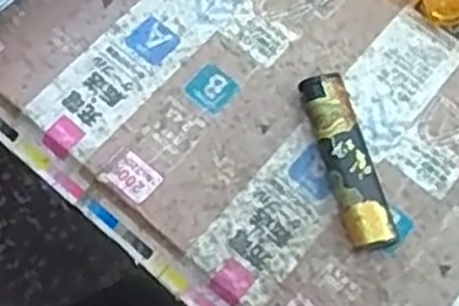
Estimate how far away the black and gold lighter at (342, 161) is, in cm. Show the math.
Opposite edges: (314, 75), (376, 248)
Actual size ≈ 7.9 cm
Apparent size = √((376 − 314)² + (248 − 75)²) = 184 px
Focal length ≈ 790 px
Depth = focal length × actual size / apparent size = 790 × 7.9 / 184 = 33.9 cm
